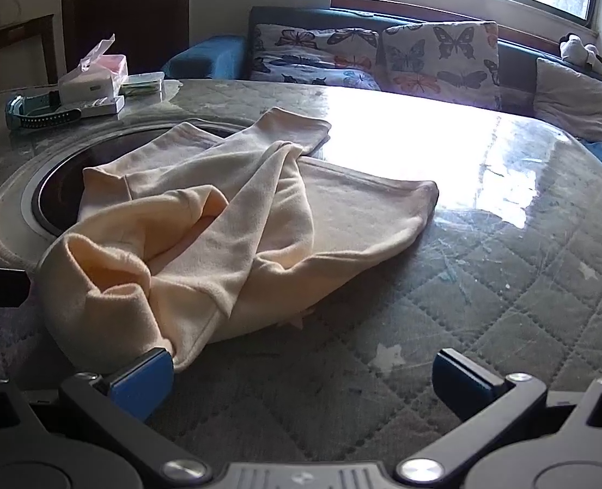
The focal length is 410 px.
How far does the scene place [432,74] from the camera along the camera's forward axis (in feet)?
5.966

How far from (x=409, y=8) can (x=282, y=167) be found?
92.96 inches

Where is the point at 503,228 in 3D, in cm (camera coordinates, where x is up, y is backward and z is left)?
(1.4, -31.8, -17.5)

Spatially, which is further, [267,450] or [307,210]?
[307,210]

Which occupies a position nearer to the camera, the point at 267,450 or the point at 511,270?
the point at 267,450

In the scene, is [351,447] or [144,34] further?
[144,34]

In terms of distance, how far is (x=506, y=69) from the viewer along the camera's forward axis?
1866 mm

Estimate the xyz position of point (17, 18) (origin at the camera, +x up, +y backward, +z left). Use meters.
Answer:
(1.531, -1.897, 1.896)

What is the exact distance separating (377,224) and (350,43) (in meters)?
1.825

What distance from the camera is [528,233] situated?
317mm

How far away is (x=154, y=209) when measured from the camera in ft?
0.740

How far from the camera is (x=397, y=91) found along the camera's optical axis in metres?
1.836

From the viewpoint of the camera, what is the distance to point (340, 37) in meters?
1.817

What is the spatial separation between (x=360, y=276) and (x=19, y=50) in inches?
113.76

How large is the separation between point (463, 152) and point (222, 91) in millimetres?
368

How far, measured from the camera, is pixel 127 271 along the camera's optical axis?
0.592 feet

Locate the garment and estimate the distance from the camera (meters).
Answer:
[237,230], 0.245 meters

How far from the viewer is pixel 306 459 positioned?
0.516 ft
